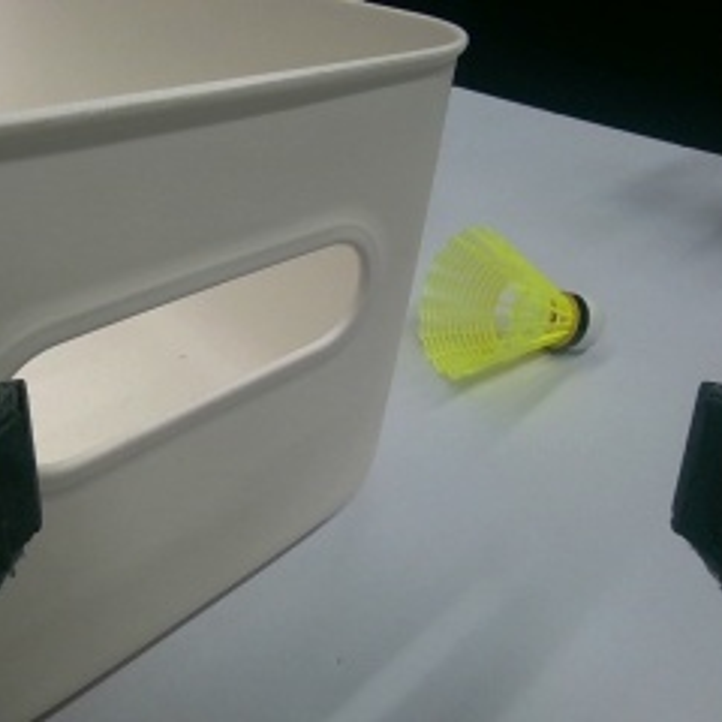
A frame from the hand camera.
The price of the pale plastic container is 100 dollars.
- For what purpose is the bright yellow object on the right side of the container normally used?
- Playing badminton
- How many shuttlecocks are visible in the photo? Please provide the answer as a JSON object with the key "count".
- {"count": 1}
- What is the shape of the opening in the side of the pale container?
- The opening is an elongated slot with rounded ends.
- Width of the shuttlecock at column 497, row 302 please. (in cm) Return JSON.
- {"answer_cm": 6.0}
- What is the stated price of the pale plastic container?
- 100 dollars
